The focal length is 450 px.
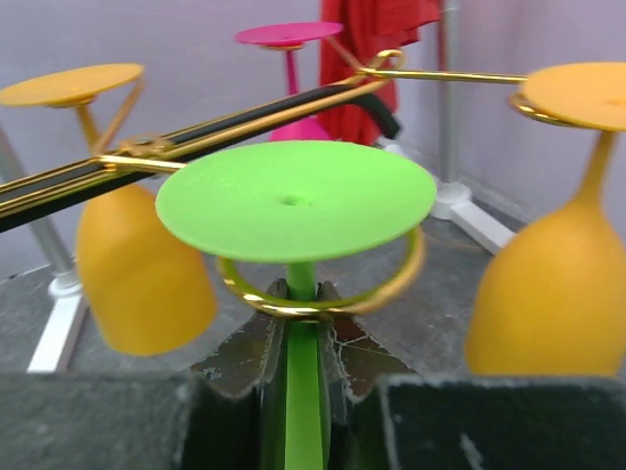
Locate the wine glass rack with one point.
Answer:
(230,127)

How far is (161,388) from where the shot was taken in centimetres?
3.4

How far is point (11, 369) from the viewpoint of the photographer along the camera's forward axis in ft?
1.529

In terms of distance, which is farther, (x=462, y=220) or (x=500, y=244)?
(x=462, y=220)

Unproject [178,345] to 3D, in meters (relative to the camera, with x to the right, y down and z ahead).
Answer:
(-0.088, 0.072, 0.290)

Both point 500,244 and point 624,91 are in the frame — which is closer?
point 624,91

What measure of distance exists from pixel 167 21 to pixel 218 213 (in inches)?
24.67

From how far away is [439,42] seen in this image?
1.644 ft

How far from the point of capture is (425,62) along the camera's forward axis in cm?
60.3

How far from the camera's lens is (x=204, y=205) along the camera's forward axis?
0.114 m

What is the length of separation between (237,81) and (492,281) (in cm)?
59.0

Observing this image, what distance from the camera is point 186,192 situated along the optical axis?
4.70 inches

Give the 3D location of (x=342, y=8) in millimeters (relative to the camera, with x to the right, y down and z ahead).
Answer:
(23, -178, 352)

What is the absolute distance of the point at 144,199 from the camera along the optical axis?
27.0 cm

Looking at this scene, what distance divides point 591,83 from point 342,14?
0.219 metres

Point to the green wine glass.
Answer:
(292, 195)

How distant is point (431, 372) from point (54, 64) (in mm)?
605

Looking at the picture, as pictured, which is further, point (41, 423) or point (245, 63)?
point (245, 63)

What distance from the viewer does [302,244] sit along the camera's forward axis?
0.321ft
